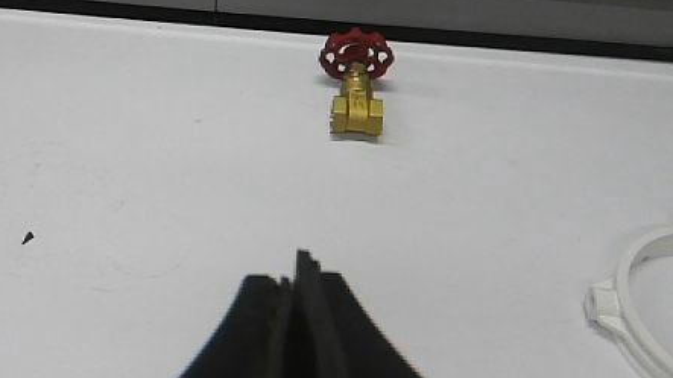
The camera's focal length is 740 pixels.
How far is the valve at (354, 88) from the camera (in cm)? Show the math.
True size ≈ 7.3 cm
Edge pixels: (351, 131), (359, 29)
Size in the image = √((359 − 351)² + (131 − 29)²) = 102 px
Distance from the camera = focal length × true size / size in the image = 740 × 7.3 / 102 = 53.0 cm
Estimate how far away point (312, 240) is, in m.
0.436
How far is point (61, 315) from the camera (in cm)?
38.4
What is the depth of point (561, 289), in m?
0.422
